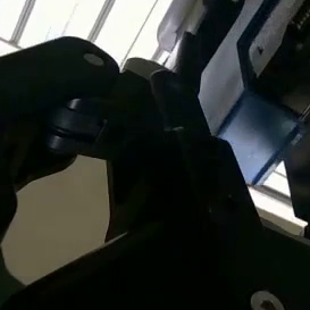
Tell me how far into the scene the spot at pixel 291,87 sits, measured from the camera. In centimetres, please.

12.0

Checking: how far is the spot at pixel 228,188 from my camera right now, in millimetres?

86

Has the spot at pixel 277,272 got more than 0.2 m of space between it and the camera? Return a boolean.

false

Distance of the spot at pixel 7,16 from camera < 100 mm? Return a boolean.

false

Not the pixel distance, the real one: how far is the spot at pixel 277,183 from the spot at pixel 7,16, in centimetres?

21.6

